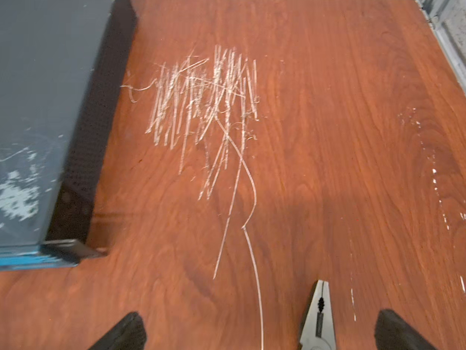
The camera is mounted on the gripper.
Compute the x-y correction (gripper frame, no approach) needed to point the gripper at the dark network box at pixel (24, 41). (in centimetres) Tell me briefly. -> Approximately 22.7 centimeters to the left and 9.4 centimeters up.
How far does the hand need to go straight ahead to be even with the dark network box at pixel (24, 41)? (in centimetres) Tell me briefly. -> 20.3 centimeters ahead.
